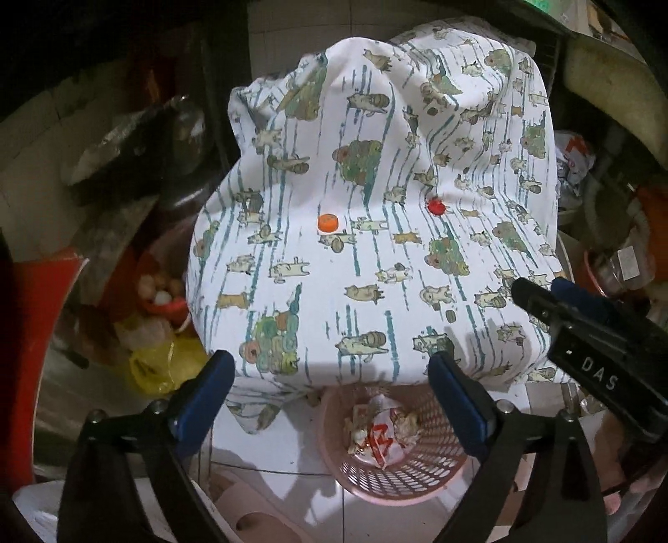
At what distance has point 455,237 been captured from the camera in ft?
1.183

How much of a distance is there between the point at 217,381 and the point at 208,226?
325 millimetres

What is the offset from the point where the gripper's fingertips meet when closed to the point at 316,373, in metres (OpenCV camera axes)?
(-0.015, 0.057, 0.114)

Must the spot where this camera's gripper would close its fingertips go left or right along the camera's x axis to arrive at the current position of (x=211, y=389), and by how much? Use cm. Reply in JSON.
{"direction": "left", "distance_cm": 4.5}

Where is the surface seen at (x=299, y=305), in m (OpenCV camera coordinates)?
(-0.036, 0.028, 0.289)

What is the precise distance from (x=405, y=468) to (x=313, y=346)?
36.6 cm

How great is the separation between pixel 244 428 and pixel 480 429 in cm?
44.0

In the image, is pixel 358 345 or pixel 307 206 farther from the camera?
pixel 307 206

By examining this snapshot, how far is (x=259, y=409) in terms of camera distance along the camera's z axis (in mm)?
374

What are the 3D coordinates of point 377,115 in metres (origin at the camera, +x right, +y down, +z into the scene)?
(0.058, -0.211, 0.273)

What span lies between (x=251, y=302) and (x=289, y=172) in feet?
0.580

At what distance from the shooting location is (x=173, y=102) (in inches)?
10.04

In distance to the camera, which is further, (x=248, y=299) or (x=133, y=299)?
(x=133, y=299)

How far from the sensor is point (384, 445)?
1.451 ft

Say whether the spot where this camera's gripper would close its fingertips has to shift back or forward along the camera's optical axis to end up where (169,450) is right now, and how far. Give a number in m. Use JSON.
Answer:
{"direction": "back", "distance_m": 0.081}

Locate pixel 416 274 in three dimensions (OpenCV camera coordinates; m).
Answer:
(0.108, -0.008, 0.316)

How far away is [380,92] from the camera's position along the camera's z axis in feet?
0.815

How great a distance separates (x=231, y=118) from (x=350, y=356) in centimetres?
51.5

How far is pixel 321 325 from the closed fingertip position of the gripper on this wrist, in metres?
0.144

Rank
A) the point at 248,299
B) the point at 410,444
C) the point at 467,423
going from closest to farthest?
the point at 467,423, the point at 248,299, the point at 410,444

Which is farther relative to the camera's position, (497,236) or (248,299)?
(497,236)

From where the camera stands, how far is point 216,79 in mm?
370

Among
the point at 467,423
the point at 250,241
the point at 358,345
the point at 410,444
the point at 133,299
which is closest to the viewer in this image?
the point at 467,423

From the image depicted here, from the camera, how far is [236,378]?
249 mm

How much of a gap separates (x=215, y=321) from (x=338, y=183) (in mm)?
253

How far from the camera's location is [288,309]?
286mm

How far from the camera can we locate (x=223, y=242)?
0.342m
